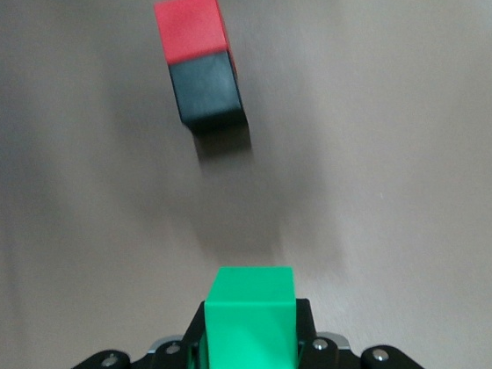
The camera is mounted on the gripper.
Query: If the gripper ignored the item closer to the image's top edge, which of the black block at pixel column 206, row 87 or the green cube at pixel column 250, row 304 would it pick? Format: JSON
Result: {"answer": "the green cube"}
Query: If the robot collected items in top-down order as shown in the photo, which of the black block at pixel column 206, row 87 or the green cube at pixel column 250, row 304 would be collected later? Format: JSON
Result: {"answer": "the green cube"}
